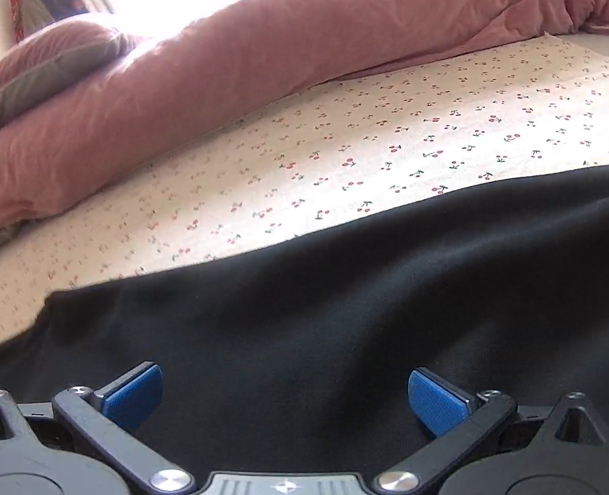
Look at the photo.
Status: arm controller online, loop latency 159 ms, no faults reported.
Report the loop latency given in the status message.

The loop latency is 159 ms.

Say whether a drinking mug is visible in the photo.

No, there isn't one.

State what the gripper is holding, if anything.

The gripper isn't holding anything; its jaws are open above the black fabric.

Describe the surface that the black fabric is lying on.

It is lying on a cream sheet with a small red cherry print, which looks like bedding.

camera to the dusty-pink duvet at pixel (x=244, y=60) distance pls
Give it in inches.

roughly 18.6 inches

